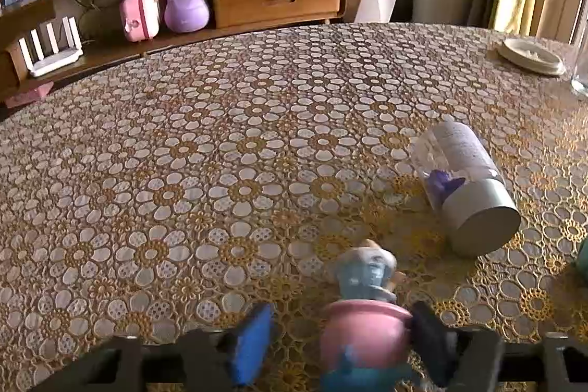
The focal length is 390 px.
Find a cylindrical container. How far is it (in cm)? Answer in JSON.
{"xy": [474, 204], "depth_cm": 17.3}
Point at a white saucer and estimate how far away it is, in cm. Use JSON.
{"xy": [528, 56], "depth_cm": 37.3}
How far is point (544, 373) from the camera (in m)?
0.073
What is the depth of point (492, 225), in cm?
17.7
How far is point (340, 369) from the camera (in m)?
0.123
